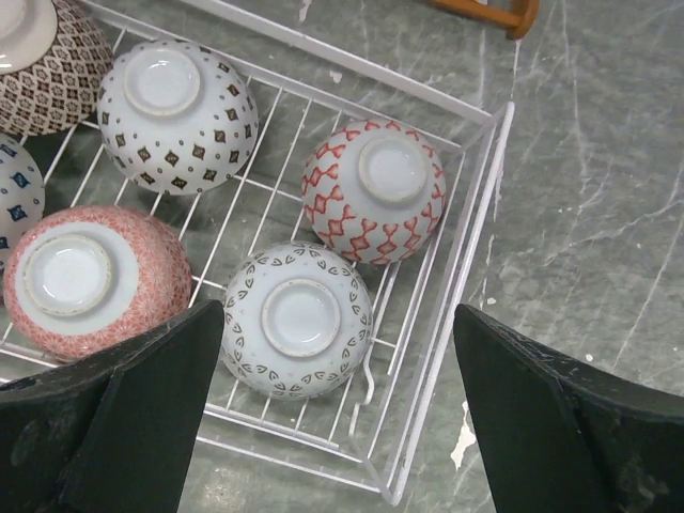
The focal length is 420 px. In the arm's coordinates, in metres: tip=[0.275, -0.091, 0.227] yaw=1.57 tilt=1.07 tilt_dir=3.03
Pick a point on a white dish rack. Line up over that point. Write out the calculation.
White dish rack: pixel (353, 437)
Where the gripper would land: (308, 323)
Error right in the picture ≈ 0.050 m
Error up in the picture ≈ -0.091 m
Picture right, in the arm's axes = (cos(yaw), sin(yaw)) = (cos(1.57), sin(1.57)) = (0.001, 1.000)
Picture up, in the arm's axes = (-sin(yaw), cos(yaw)) = (-1.000, 0.001)
Move = error right × picture right + error up × picture up = 0.050 × (0.001, 1.000) + (-0.091) × (-1.000, 0.001) = (0.091, 0.050) m
New position = tip + move = (0.275, -0.091) + (0.091, 0.050) = (0.366, -0.041) m
Distance to move = √(0.091² + 0.050²) = 0.104 m
Lined up before moving (within 0.02 m)? 0.104 ≥ 0.02, so no
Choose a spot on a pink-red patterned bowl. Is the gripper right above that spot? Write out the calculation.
Pink-red patterned bowl: pixel (98, 275)
Where the gripper would land: (308, 323)
Error right in the picture ≈ -0.124 m
Error up in the picture ≈ 0.027 m
Picture right, in the arm's axes = (cos(yaw), sin(yaw)) = (cos(1.57), sin(1.57)) = (0.001, 1.000)
Picture up, in the arm's axes = (-sin(yaw), cos(yaw)) = (-1.000, 0.001)
Move = error right × picture right + error up × picture up = -0.124 × (0.001, 1.000) + 0.027 × (-1.000, 0.001) = (-0.027, -0.124) m
New position = tip + move = (0.275, -0.091) + (-0.027, -0.124) = (0.248, -0.215) m
Distance to move = √((-0.027)² + (-0.124)²) = 0.127 m
Lined up (within 0.02 m)? 0.127 ≥ 0.02, so no
